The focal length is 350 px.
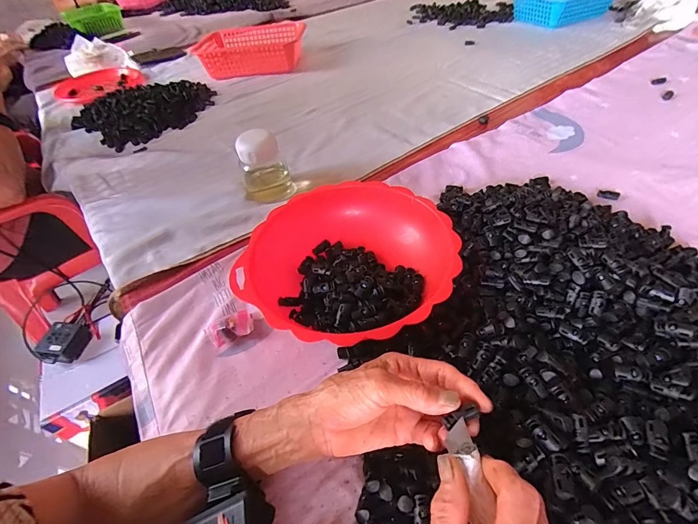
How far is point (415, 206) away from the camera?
0.453m

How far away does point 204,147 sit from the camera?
2.424ft

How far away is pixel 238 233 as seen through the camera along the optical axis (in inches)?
21.63

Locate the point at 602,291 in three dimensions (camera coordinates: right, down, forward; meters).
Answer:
(0.264, 0.031, 0.369)

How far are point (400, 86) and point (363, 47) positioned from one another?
0.233m

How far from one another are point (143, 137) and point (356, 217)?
58.6 cm

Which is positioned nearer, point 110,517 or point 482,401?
point 482,401

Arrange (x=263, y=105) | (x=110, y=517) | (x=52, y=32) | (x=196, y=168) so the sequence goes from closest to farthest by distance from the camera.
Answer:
1. (x=110, y=517)
2. (x=196, y=168)
3. (x=263, y=105)
4. (x=52, y=32)

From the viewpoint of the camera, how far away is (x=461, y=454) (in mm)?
237

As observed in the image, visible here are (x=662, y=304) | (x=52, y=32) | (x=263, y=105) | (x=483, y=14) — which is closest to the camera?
(x=662, y=304)

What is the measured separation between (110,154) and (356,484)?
2.547ft

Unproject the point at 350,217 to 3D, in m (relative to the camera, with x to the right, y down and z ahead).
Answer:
(0.002, -0.060, 0.481)

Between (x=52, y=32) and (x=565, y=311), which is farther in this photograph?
(x=52, y=32)

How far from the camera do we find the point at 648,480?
24.3 centimetres

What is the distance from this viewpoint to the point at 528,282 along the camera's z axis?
0.385 m

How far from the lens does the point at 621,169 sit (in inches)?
22.52

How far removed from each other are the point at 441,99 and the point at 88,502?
862mm

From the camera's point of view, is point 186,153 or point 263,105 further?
point 263,105

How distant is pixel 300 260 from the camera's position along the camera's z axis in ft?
1.576

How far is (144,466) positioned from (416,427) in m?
0.232

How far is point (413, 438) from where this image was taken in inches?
11.18

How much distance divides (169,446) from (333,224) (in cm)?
31.0

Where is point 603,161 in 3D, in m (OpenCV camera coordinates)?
(0.425, -0.167, 0.590)
